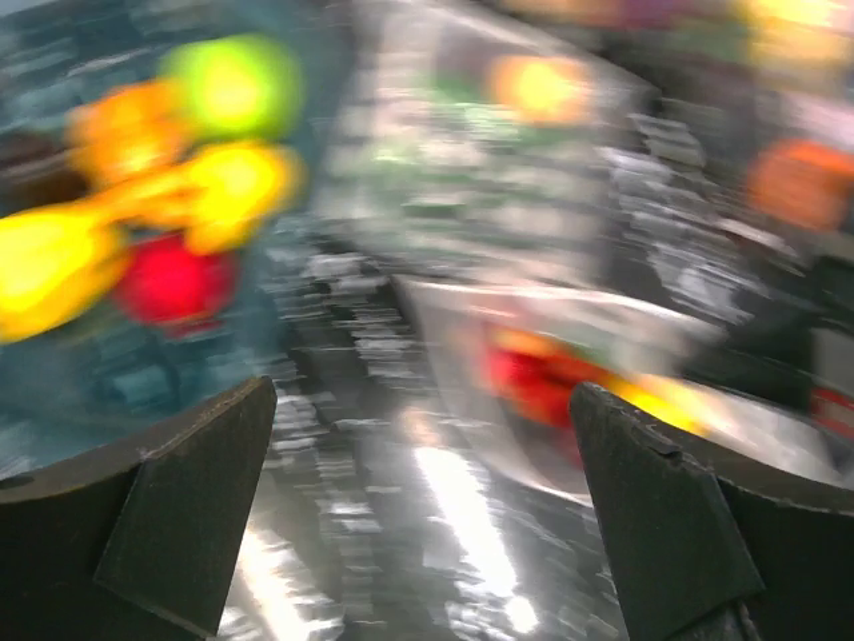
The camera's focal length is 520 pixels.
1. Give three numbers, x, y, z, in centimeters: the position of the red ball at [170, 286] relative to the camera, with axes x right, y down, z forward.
(-18.5, -2.8, 36.9)
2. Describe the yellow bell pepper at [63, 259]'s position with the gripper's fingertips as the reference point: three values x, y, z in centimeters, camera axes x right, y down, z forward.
(-26.5, -6.7, 22.6)
